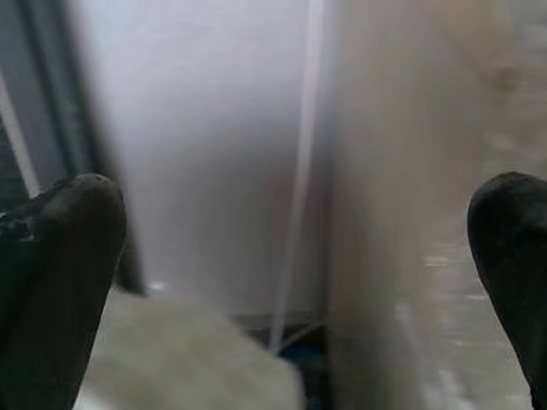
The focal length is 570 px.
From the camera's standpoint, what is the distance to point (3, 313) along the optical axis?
0.202 ft

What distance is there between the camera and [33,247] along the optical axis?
0.070 m

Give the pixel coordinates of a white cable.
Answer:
(310, 78)

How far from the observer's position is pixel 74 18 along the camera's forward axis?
66.8 cm

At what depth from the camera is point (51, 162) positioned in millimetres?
789

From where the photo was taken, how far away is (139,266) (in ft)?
3.025

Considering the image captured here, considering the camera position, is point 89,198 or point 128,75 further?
point 128,75

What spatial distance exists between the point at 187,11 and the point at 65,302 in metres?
0.651

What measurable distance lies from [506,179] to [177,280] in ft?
2.882

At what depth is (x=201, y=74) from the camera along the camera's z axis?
725 mm

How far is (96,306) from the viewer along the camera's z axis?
90mm

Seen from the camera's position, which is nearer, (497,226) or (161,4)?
(497,226)

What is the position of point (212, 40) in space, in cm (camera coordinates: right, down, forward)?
(-7.6, -20.6, 69.7)

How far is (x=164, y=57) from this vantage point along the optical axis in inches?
27.90

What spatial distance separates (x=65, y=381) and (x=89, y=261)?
1.8cm

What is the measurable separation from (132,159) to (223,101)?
0.162 metres

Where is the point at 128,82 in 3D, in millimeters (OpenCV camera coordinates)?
(-189, -160, 726)
